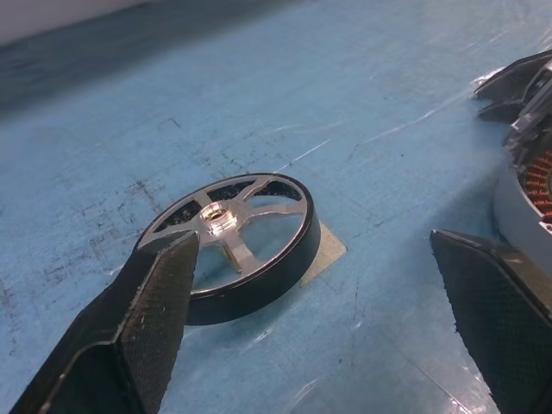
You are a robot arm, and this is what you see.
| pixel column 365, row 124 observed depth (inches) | 9 |
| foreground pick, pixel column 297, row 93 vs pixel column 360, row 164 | pixel column 360, row 164 |
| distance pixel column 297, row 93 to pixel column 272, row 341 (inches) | 8 |
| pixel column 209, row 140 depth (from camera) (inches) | 9 |
